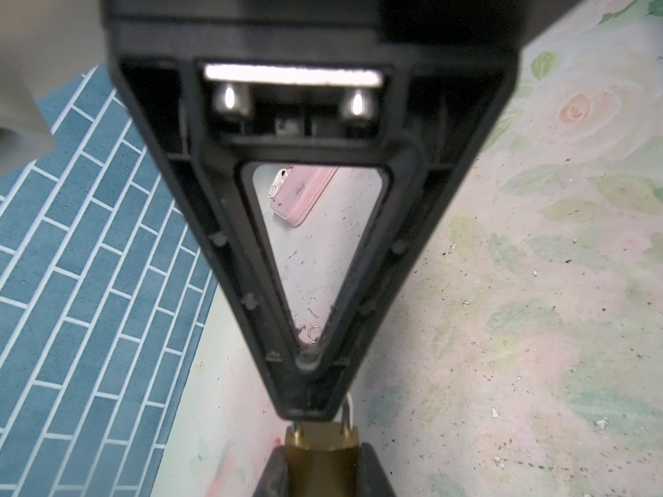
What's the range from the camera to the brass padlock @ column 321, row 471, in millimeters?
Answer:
76 millimeters
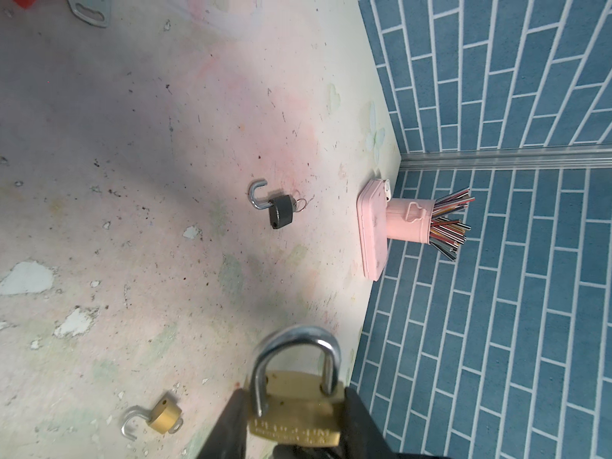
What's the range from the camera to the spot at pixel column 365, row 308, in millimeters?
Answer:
634 millimeters
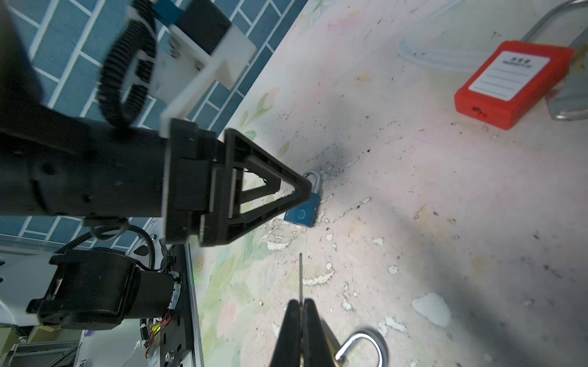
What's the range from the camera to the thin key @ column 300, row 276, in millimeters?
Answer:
201 millimeters
